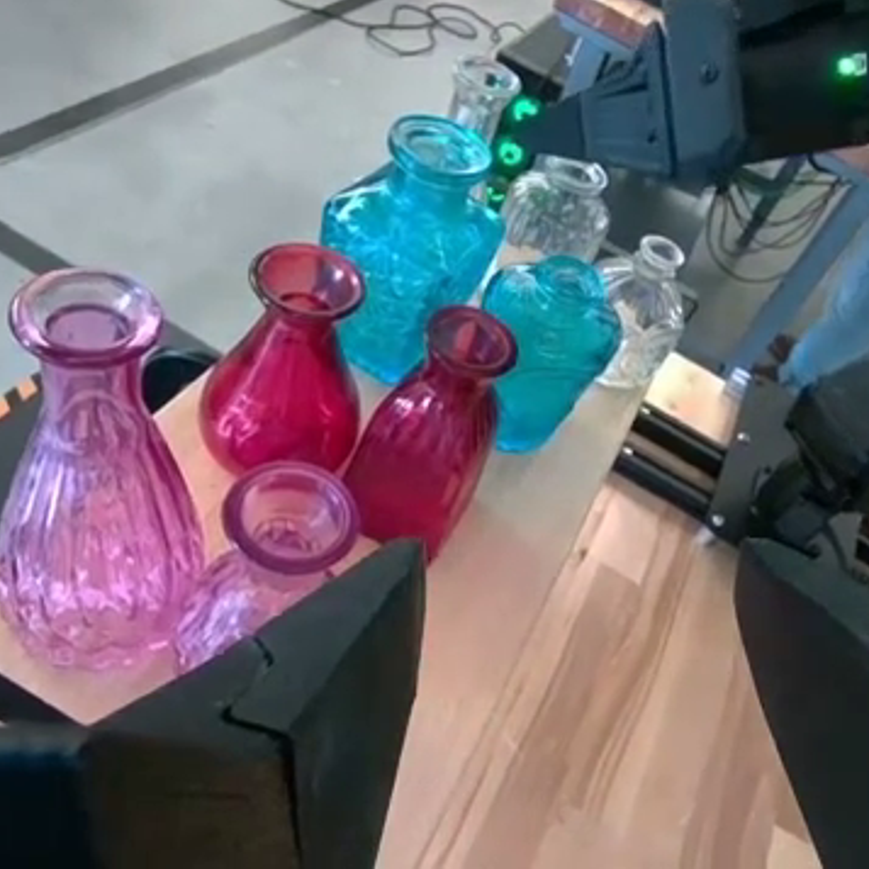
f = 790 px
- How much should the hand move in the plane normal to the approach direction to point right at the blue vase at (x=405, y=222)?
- Left: 6.2 centimeters and up: 2.6 centimeters.
